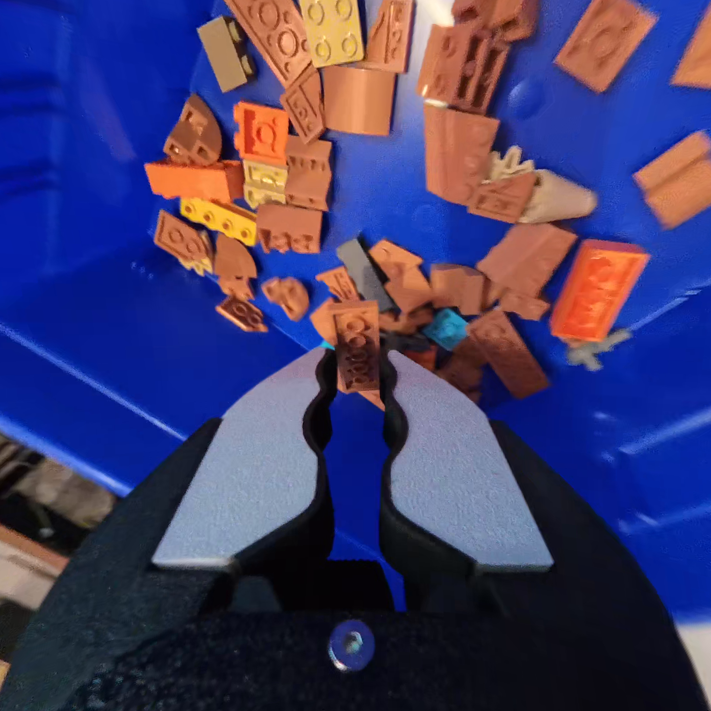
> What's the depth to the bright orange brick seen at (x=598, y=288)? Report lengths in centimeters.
12.6 centimeters.
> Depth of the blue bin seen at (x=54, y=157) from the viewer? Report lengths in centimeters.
11.4 centimeters.
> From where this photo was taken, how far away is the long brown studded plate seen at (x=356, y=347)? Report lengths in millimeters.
132 millimeters.
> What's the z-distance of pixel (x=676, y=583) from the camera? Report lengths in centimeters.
9.1 centimeters.
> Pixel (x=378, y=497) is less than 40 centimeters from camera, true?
Yes.
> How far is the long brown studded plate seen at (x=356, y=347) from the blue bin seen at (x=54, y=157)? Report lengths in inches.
4.1 inches.
